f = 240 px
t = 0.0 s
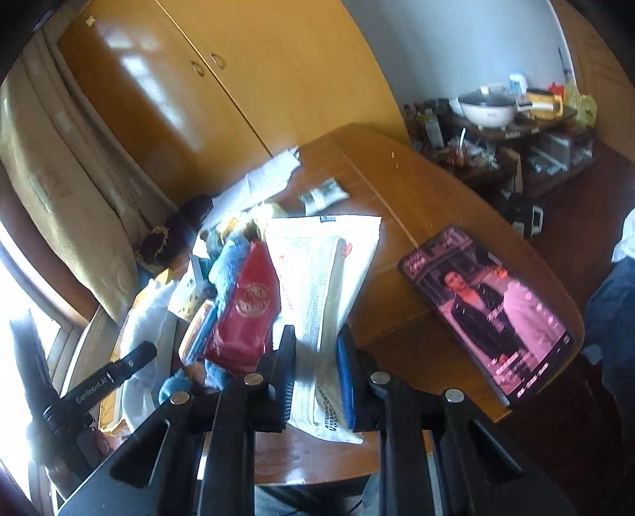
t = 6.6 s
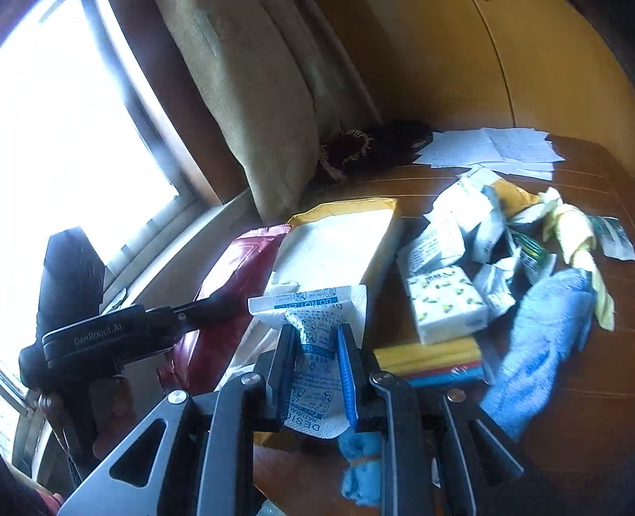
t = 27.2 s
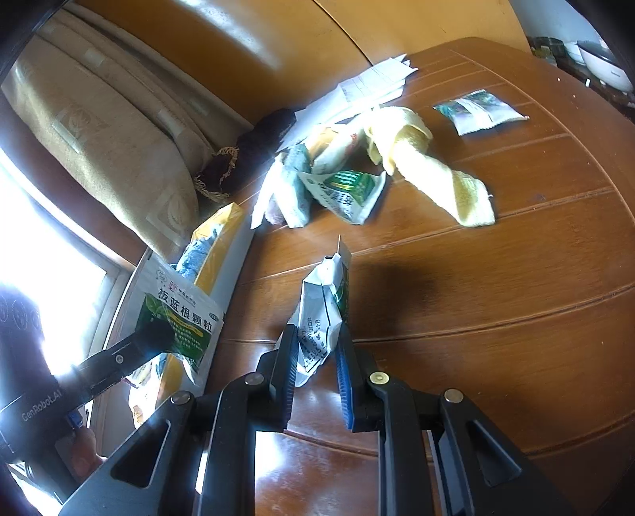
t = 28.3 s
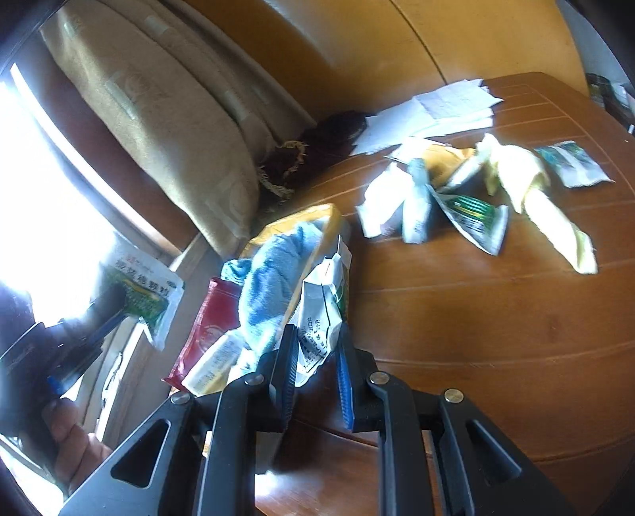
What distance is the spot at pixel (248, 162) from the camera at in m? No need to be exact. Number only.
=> 0.46
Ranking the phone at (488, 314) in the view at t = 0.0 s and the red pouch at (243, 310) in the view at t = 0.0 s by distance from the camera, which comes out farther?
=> red pouch
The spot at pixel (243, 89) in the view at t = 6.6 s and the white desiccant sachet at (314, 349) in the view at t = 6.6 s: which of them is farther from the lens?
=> spot at pixel (243, 89) in the view at t = 6.6 s
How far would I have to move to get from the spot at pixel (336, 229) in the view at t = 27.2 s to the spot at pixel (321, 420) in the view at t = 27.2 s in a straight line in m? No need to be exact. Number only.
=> 0.15
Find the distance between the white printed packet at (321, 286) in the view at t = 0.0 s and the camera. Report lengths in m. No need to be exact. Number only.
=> 0.12
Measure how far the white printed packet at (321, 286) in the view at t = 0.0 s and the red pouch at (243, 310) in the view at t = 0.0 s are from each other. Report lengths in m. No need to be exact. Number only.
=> 0.14
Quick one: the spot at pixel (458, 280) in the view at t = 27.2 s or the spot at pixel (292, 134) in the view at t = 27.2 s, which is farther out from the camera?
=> spot at pixel (292, 134) in the view at t = 27.2 s
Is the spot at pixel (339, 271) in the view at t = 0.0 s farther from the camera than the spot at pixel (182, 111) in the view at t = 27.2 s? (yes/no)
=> no
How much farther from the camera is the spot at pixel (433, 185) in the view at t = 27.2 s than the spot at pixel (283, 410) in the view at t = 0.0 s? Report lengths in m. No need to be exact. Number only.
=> 0.07
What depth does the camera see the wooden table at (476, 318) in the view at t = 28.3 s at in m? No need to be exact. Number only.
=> 0.14
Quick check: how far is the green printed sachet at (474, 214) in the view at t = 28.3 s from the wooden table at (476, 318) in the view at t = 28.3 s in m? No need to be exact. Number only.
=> 0.09
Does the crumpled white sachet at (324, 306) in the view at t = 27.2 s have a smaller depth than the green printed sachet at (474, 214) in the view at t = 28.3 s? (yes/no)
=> yes
